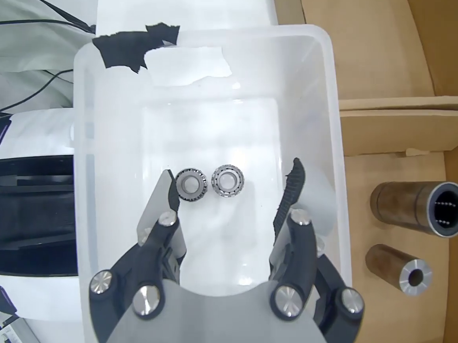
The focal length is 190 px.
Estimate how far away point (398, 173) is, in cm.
21.9
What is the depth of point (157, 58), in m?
0.155
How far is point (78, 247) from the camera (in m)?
0.128
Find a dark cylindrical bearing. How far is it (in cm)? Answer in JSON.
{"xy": [191, 180], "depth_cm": 22.3}
